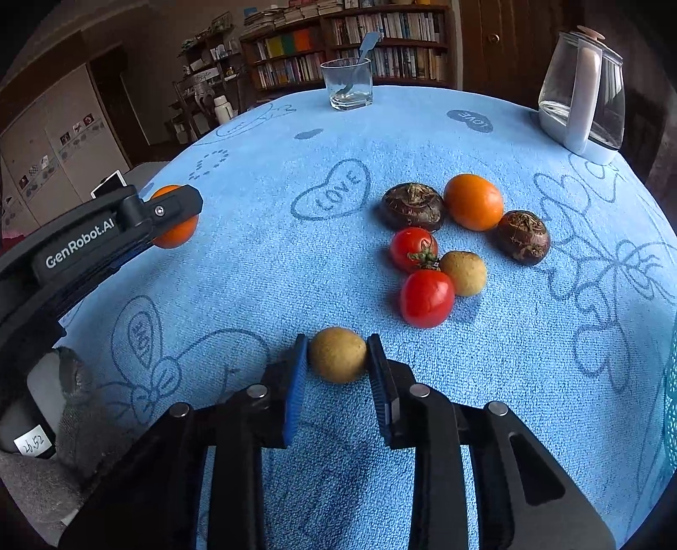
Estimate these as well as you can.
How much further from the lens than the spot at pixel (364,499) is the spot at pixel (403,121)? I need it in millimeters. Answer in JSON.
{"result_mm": 186}
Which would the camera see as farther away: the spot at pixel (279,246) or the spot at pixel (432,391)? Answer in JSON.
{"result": "spot at pixel (279,246)"}
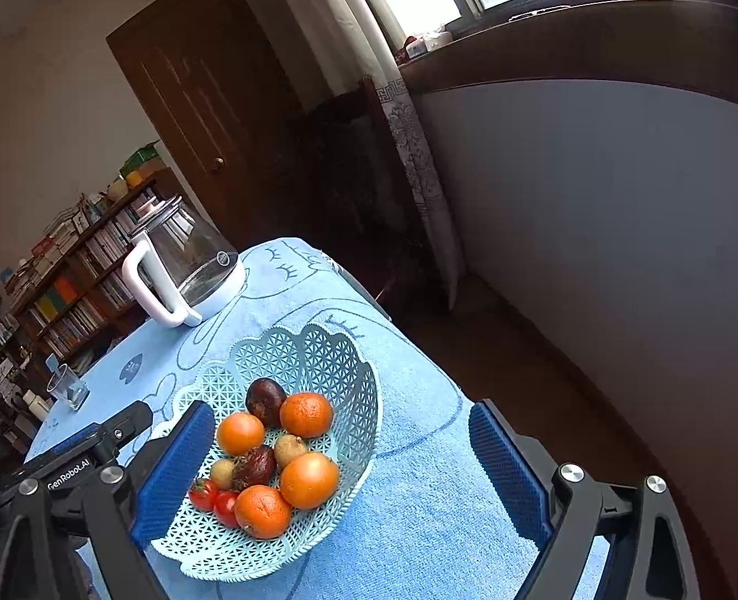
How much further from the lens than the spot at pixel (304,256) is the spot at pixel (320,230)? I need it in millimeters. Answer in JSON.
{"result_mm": 1404}
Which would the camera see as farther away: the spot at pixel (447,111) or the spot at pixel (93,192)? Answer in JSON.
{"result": "spot at pixel (93,192)"}
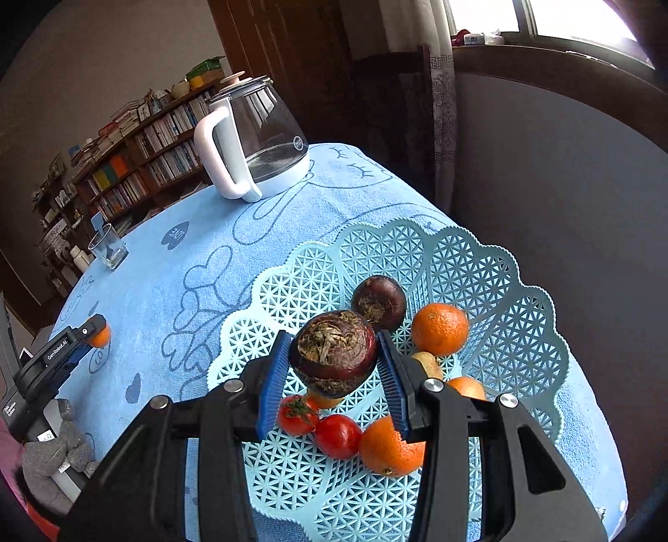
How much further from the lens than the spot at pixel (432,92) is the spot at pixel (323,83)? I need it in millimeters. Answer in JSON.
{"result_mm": 669}
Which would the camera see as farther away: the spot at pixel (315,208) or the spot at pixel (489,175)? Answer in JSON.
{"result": "spot at pixel (489,175)"}
